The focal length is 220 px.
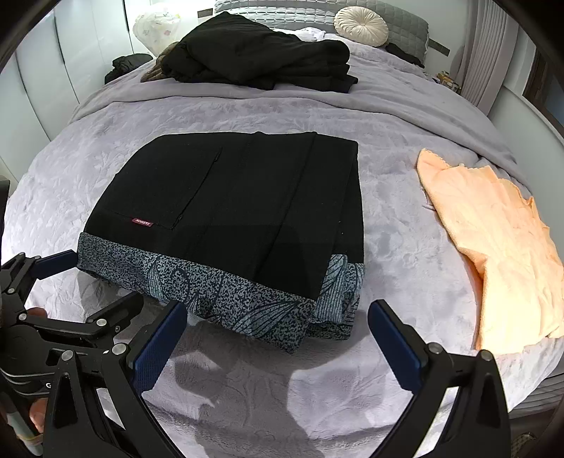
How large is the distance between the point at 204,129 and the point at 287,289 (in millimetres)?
301

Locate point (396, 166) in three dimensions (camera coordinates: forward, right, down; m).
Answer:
(0.266, 0.171, -0.105)

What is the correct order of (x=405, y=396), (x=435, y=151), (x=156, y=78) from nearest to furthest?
1. (x=405, y=396)
2. (x=435, y=151)
3. (x=156, y=78)

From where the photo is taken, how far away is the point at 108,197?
0.17 m

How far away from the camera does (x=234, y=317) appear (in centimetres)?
12.3

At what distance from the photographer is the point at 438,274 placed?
18.2 centimetres

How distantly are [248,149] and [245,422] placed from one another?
9.27 inches

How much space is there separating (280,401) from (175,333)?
0.338ft

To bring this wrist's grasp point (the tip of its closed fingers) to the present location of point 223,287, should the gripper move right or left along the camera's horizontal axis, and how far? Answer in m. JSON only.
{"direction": "left", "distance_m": 0.034}

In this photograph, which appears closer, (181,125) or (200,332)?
(200,332)

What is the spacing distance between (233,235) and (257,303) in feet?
0.17

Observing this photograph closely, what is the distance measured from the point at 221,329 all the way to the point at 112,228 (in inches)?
5.00

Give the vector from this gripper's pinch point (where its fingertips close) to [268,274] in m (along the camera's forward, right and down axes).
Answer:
(0.004, -0.007, -0.015)

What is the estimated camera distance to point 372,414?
121mm

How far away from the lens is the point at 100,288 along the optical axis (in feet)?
0.56

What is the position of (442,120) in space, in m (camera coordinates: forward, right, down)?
(0.352, 0.405, -0.291)

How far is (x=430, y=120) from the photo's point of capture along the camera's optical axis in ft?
1.10

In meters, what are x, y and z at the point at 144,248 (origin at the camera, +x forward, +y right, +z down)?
(0.139, -0.098, 0.007)

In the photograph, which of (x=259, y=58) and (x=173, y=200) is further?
(x=259, y=58)

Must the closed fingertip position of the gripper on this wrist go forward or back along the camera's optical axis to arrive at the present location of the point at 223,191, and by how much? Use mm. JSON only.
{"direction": "forward", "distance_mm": 38}

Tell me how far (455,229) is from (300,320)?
22.9 centimetres

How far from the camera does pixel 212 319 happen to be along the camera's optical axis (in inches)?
5.17

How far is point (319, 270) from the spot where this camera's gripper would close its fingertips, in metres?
0.03

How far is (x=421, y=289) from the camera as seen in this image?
0.578ft

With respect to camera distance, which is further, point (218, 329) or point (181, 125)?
point (181, 125)

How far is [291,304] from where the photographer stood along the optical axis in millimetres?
119

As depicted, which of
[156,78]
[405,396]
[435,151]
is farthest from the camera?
[156,78]
